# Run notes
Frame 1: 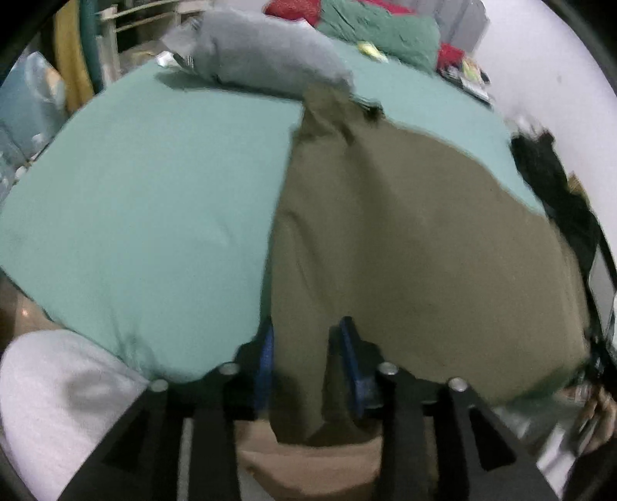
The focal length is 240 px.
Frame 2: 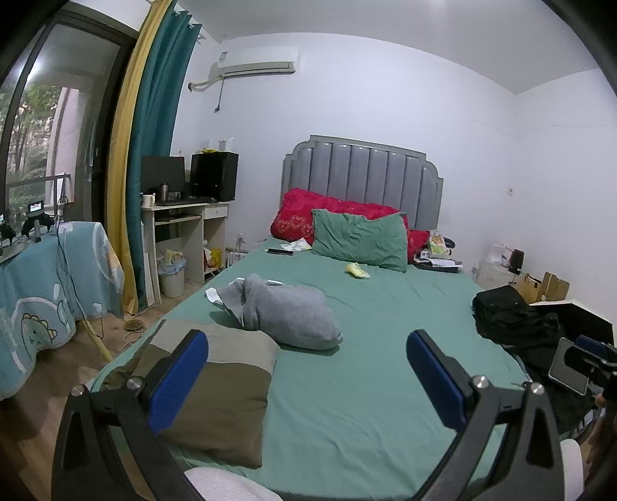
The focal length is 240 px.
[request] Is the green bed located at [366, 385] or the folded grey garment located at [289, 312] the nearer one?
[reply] The green bed
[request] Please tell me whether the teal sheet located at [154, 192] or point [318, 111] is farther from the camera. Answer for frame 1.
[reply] Point [318, 111]
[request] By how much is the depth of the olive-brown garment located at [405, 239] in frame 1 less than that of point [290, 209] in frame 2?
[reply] 158.5 cm
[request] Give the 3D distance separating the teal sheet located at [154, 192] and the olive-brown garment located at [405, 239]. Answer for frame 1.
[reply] 22.3 cm
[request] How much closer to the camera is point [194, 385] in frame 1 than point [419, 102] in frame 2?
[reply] 167.5 cm
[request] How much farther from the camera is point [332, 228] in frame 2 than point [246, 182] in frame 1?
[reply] 136.4 cm
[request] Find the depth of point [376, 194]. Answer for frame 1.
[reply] 18.9 cm
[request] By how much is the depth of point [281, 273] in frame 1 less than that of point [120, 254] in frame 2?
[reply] 108.7 cm
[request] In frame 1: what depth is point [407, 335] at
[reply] 14.0 cm
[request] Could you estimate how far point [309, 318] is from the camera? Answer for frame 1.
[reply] 13.7 cm
